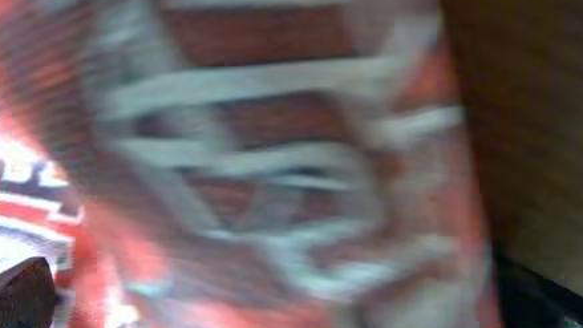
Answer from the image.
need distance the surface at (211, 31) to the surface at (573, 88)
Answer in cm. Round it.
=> 6
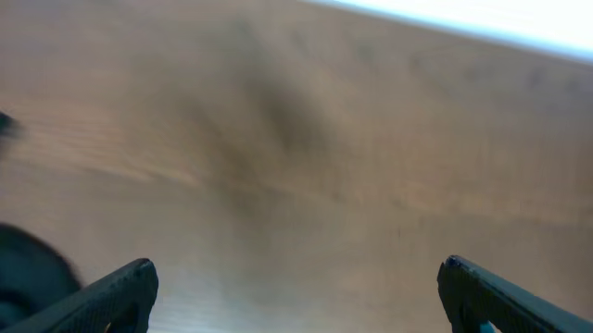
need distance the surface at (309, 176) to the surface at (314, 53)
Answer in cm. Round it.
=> 21
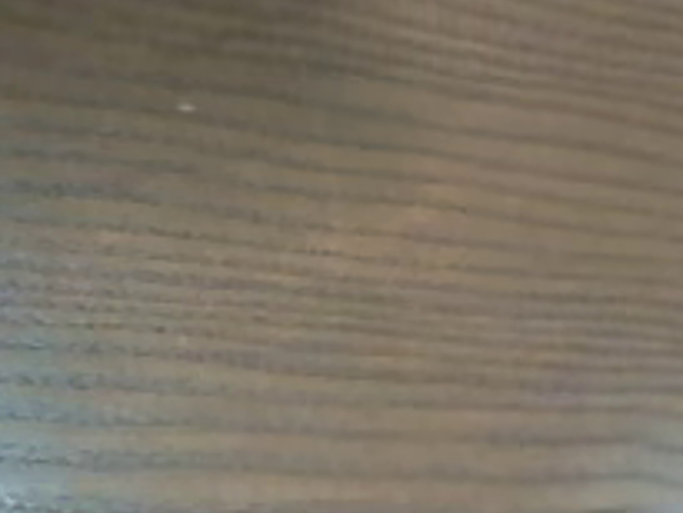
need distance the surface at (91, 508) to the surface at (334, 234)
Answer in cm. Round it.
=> 6
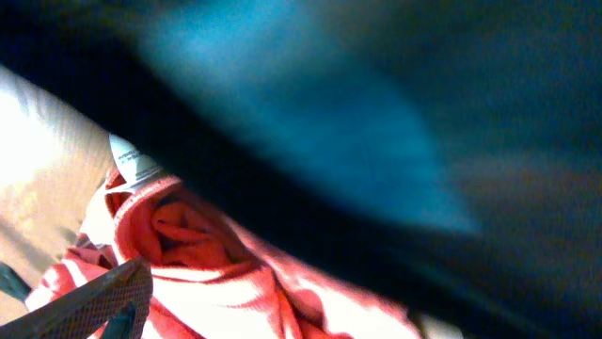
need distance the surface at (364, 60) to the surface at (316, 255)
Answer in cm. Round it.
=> 9
